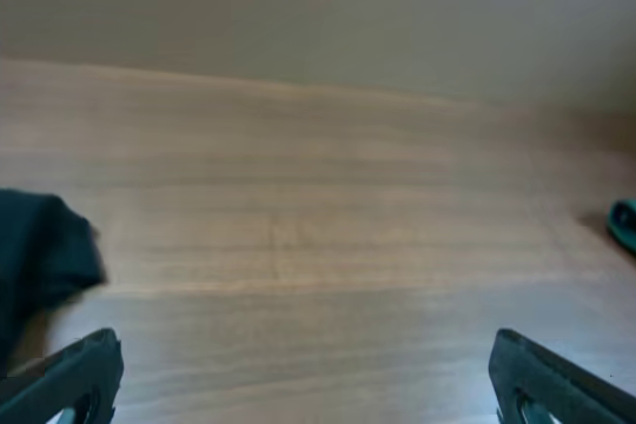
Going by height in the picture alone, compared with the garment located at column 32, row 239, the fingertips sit lower.
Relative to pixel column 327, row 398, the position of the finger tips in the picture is higher.
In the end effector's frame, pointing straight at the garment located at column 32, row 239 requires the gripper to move down.
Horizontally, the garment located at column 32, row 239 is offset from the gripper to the left.
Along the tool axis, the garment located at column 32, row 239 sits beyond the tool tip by 0.19 meters.
